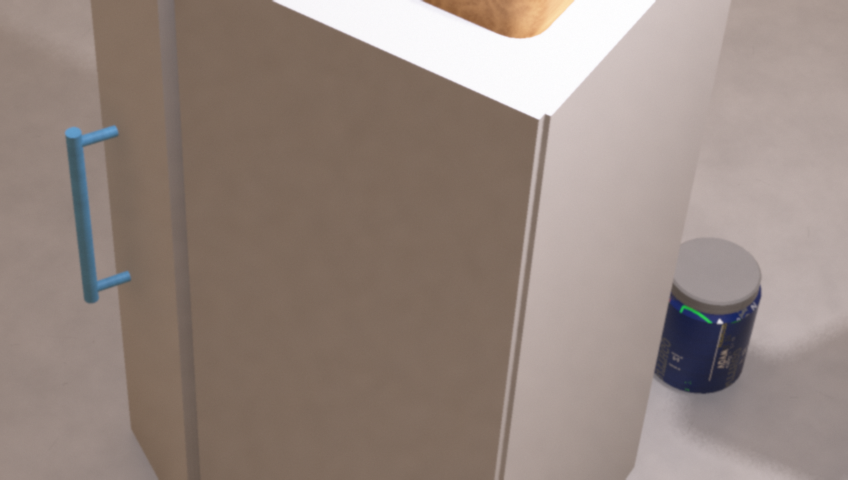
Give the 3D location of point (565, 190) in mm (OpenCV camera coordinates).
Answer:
(81, -28, 1084)

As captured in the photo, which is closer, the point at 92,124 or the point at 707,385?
the point at 707,385

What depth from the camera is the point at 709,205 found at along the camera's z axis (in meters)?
1.788

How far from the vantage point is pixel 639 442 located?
5.193 ft

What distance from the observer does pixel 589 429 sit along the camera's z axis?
1.375 metres

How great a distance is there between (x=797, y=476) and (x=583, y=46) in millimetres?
638

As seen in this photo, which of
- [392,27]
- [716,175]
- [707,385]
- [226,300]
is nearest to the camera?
[392,27]

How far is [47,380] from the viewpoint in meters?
1.598

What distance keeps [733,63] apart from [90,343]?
72.6cm

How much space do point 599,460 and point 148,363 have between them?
1.143 feet

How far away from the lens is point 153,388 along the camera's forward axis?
56.71 inches

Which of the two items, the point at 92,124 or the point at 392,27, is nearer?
the point at 392,27

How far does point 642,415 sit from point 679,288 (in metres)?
0.114

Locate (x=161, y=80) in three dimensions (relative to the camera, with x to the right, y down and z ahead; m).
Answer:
(-0.159, -0.097, 1.155)

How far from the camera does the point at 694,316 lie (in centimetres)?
155.5

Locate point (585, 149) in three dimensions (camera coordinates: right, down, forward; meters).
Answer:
(0.092, -0.052, 1.084)

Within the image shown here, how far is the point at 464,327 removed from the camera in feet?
3.757

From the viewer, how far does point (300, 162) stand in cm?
113.6

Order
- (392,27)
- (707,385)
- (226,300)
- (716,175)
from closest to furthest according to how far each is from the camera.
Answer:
(392,27), (226,300), (707,385), (716,175)

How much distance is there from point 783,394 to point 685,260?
0.514 feet

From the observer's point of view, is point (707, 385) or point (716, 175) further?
point (716, 175)

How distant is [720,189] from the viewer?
1.804m

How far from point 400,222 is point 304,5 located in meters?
0.144
